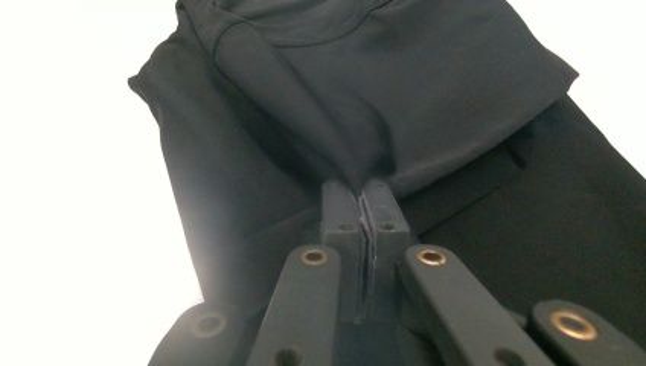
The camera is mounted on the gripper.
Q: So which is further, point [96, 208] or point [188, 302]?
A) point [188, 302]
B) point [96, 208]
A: B
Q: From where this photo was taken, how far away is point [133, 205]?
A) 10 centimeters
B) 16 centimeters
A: B
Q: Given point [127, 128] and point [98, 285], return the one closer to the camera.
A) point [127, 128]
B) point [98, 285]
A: B
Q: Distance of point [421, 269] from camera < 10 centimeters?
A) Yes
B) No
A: A
